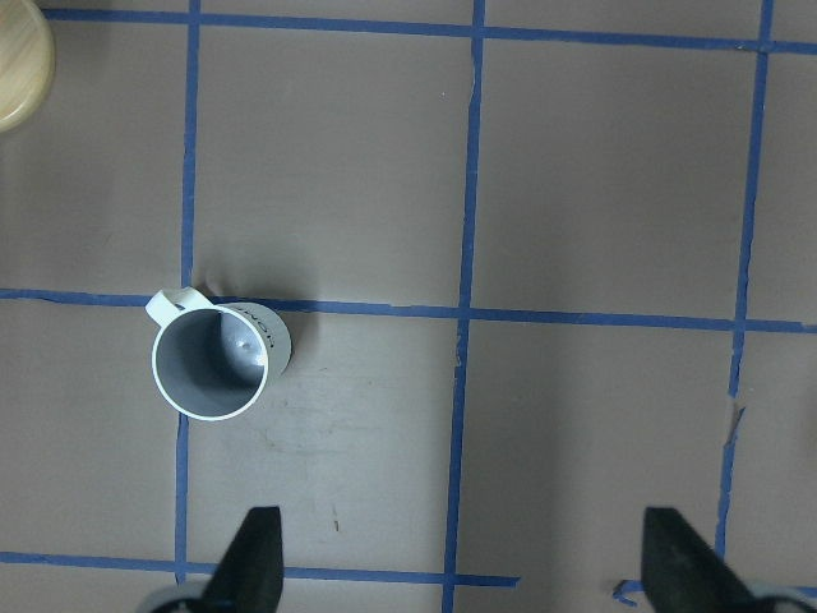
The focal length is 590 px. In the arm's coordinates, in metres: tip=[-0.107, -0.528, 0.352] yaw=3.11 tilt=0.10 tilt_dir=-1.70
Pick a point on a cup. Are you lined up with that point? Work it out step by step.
Cup: at (218, 362)
Where the gripper would land: (425, 367)
Gap right in the picture: about -0.182 m
Gap up in the picture: about 0.008 m
Picture right, in the arm's axes = (cos(yaw), sin(yaw)) = (cos(3.11), sin(3.11)) = (-1.000, 0.032)
Picture up, in the arm's axes = (-sin(yaw), cos(yaw)) = (-0.032, -1.000)
Move = gap right * picture right + gap up * picture up = -0.182 * (-1.000, 0.032) + 0.008 * (-0.032, -1.000) = (0.182, -0.014) m
Target = tip + move = (-0.107, -0.528) + (0.182, -0.014) = (0.075, -0.542) m
Length of the move = sqrt(0.182^2 + (-0.014)^2) = 0.183 m
Lined up (within 0.02 m)? 0.183 >= 0.02, so no
